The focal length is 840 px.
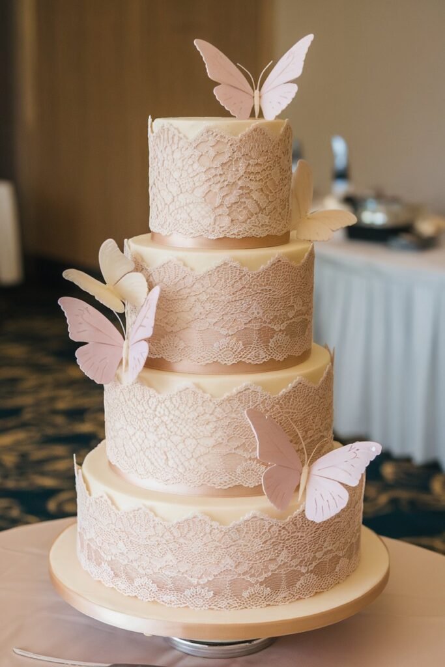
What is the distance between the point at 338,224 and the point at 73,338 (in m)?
0.48

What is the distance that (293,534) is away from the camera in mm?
1246

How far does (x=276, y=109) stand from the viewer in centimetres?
131

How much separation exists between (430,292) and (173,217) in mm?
2411

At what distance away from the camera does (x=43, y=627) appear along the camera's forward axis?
51.6 inches

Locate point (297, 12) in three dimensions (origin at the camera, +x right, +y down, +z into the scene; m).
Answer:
(0.54, -2.32, 6.08)

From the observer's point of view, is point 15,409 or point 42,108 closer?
point 15,409

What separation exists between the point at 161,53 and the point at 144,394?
5935 mm

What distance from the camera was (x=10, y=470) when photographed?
365cm

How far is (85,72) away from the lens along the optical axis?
736cm

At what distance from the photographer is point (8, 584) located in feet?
4.71

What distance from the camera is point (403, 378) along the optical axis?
3.71 m

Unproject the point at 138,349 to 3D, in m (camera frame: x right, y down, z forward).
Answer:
(-0.12, 0.02, 1.20)

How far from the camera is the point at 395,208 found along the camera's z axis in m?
4.13

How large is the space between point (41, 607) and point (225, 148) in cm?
79

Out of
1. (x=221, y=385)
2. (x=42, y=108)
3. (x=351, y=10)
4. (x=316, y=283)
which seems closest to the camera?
(x=221, y=385)

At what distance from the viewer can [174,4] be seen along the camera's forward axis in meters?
6.58

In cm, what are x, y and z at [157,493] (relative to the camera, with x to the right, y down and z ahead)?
(-10, 24, 128)

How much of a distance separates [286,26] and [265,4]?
0.90 ft

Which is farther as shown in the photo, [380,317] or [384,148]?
[384,148]

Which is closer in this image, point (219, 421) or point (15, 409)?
point (219, 421)

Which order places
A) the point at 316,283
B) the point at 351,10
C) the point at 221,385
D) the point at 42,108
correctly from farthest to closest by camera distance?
the point at 42,108 > the point at 351,10 > the point at 316,283 > the point at 221,385

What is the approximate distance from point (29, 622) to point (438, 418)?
2597mm
